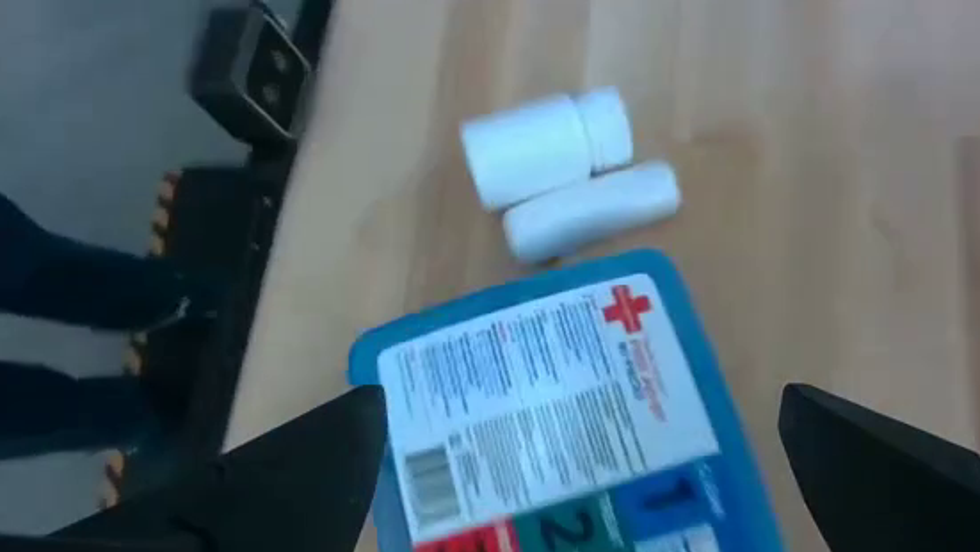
Q: Which item is narrower across in real life, the white bottle located at 554,141 or the white cap located at 602,105?
A: The white cap.
Q: For the white cap located at 602,105 to reach the location of the white bottle located at 554,141, what distances along the camera's left/right, up/down and forward/back are needed?
A: Left: 2.1 centimetres, then down: 1.7 centimetres, then back: 0.5 centimetres.
